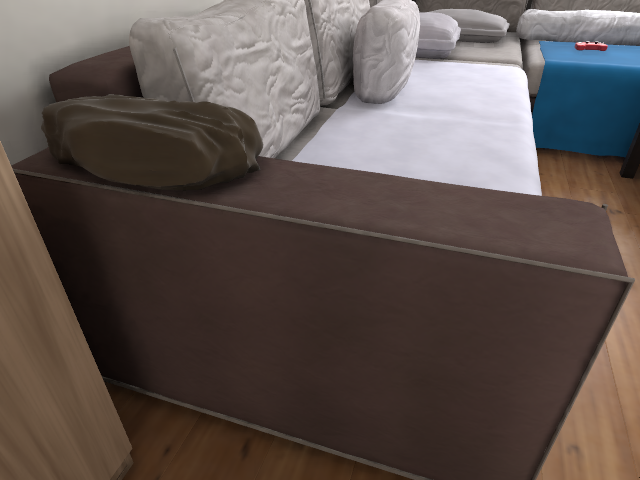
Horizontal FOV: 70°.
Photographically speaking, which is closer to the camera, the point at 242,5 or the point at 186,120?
the point at 186,120

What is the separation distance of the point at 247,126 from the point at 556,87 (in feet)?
6.330

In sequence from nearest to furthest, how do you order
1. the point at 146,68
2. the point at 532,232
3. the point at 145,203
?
the point at 532,232, the point at 145,203, the point at 146,68

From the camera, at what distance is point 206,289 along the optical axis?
813mm

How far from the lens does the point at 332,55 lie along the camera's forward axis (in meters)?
1.606

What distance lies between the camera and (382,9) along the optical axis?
151.0 cm

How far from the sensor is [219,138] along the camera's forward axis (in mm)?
726

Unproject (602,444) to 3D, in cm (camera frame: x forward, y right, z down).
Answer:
(102.8, 64.0, 46.3)

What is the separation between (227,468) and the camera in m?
0.989

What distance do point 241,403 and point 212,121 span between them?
603 mm

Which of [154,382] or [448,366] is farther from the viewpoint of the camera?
[154,382]

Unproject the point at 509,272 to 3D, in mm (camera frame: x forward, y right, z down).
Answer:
(598, 250, 43)

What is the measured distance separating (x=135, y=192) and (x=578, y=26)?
2.636 metres

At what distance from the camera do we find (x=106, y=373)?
3.665ft

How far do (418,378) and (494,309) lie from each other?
0.201 metres

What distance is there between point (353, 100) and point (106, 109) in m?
1.124

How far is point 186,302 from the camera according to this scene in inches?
33.64

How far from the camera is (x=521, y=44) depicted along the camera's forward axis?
2.718m

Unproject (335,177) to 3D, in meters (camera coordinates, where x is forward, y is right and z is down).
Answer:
(0.768, 0.026, -0.106)

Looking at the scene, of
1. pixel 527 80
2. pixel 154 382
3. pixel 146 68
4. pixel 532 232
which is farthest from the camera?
pixel 527 80

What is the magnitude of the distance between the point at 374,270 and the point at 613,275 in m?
0.301

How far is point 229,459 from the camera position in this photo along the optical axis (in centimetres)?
100.5
